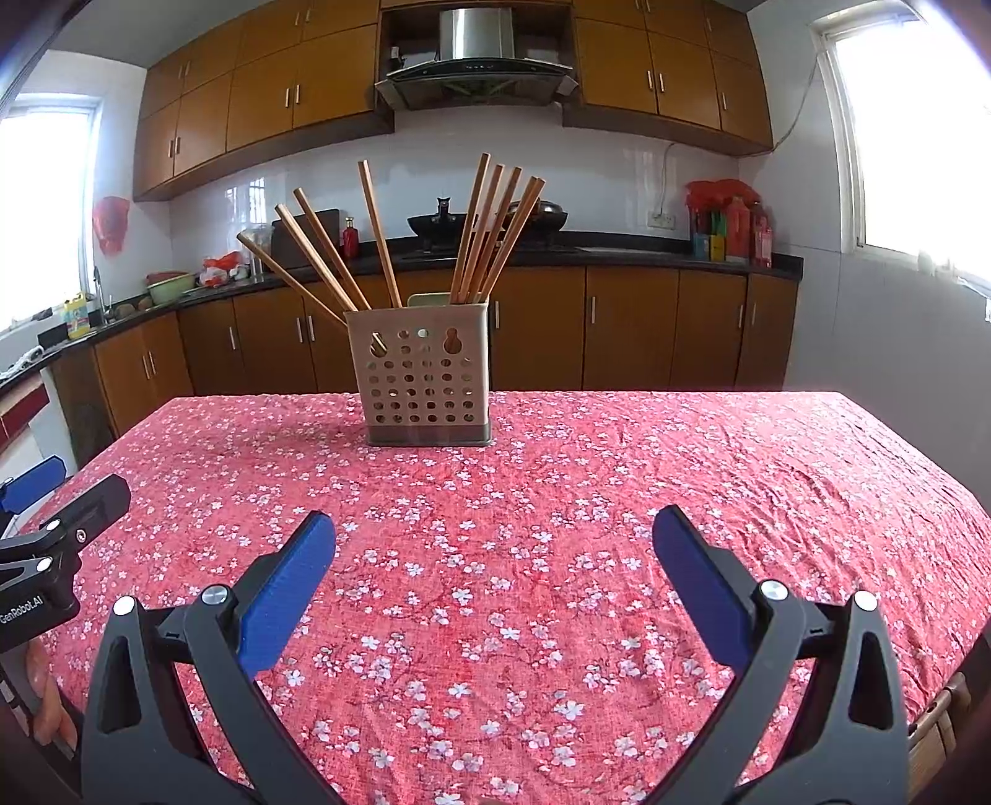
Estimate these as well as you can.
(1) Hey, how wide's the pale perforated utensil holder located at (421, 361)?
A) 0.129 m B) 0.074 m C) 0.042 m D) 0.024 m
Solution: A
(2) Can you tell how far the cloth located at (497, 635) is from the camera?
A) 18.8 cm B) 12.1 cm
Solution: A
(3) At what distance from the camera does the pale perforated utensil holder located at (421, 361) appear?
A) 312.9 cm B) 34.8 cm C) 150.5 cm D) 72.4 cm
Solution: B
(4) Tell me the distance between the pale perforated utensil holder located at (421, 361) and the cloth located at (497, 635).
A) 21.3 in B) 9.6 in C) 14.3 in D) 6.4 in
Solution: B
